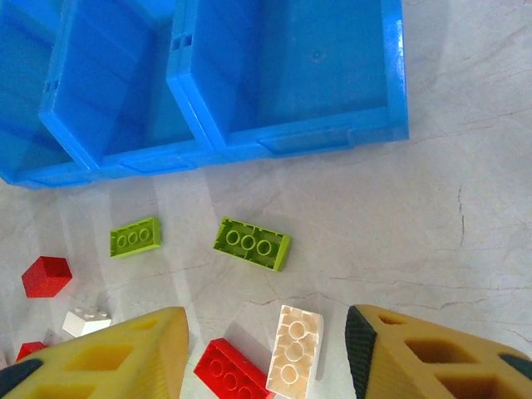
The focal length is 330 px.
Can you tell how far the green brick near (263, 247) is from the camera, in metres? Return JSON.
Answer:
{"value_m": 0.285}
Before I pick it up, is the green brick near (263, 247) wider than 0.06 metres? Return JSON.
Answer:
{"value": false}
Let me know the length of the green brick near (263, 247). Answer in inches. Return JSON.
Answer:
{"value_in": 2.7}
